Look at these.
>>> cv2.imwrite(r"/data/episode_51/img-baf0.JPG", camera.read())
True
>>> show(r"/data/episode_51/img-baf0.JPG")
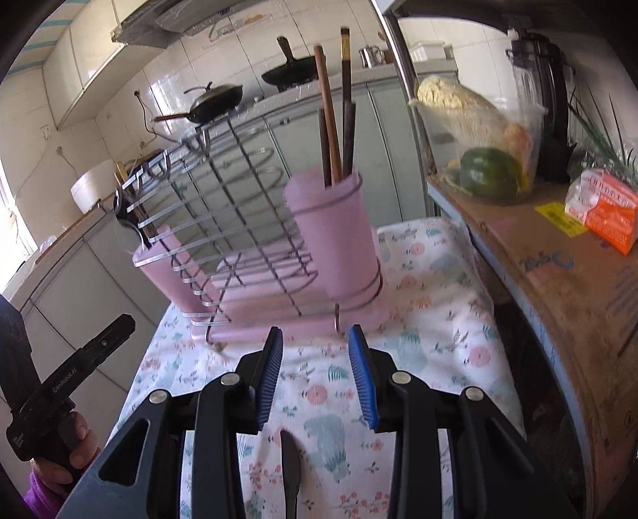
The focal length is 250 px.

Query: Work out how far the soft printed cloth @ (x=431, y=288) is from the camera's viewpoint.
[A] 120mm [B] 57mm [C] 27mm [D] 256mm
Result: [D] 256mm
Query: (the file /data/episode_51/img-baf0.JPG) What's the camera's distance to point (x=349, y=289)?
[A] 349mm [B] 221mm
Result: [B] 221mm
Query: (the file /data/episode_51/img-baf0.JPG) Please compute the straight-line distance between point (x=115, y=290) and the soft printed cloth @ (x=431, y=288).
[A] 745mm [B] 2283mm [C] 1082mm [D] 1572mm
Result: [C] 1082mm
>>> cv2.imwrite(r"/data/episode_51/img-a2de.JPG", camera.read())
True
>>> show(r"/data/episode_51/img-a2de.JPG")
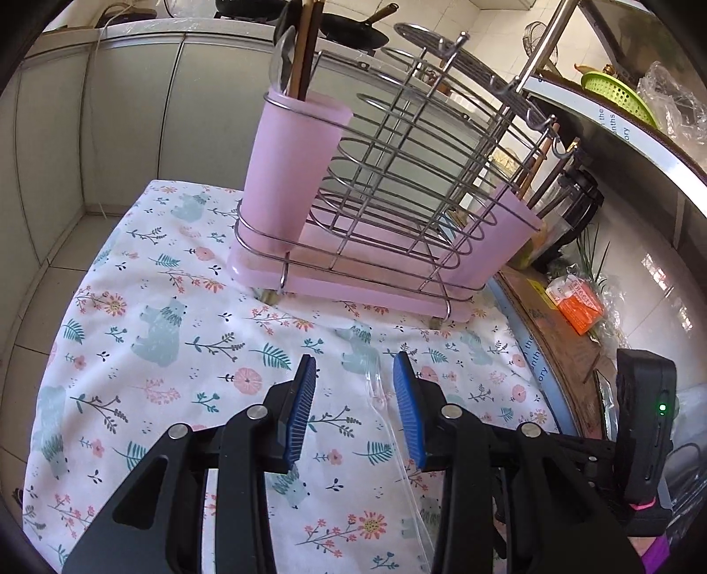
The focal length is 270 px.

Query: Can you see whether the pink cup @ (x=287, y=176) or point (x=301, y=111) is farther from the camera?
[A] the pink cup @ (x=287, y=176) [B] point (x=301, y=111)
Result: [A] the pink cup @ (x=287, y=176)
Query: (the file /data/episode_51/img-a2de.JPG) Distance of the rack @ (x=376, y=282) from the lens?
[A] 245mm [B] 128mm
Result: [A] 245mm
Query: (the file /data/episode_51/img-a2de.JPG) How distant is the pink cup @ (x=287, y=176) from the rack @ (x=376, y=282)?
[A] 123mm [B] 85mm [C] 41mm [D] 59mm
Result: [A] 123mm
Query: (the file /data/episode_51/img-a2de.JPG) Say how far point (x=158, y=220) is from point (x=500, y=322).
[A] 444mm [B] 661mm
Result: [A] 444mm
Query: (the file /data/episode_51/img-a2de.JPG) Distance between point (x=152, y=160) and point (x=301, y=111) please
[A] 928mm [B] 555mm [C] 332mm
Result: [A] 928mm
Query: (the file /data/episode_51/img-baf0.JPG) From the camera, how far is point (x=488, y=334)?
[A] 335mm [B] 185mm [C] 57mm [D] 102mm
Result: [B] 185mm
